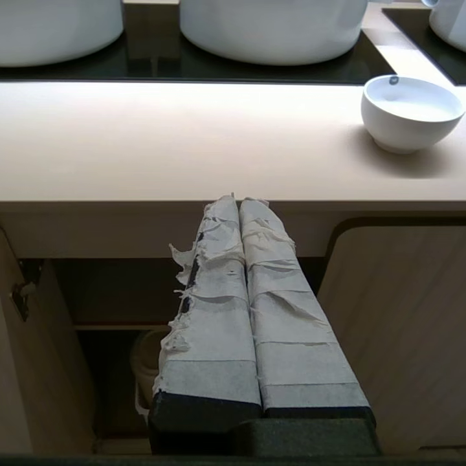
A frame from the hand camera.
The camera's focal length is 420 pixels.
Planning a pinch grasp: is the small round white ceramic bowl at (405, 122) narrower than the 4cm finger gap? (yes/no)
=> No.
